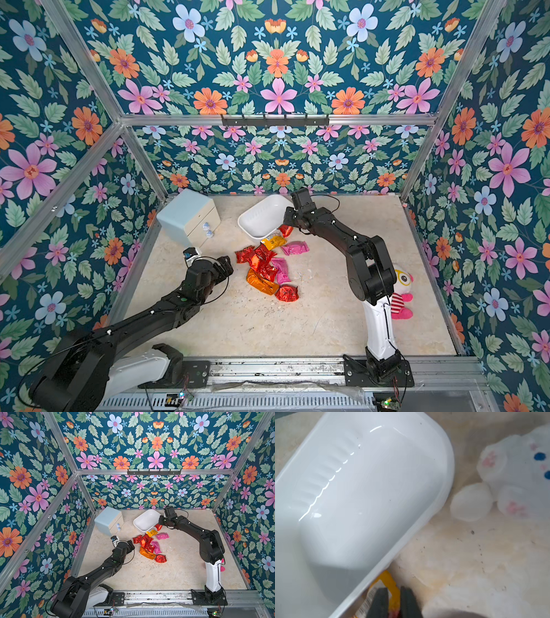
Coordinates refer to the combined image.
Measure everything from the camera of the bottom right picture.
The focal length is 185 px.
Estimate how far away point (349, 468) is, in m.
0.25
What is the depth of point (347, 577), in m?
0.23
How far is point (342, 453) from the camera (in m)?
0.25
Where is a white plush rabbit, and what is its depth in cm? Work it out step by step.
Position in the image: (531, 475)
Edges: (509, 435), (535, 518)
Size in pixels = √((535 - 509)² + (518 - 435)²) = 87 px
Real size ≈ 6.8 cm
Depth = focal length × real size / size in pixels = 185 × 6.8 / 87 = 14.5 cm
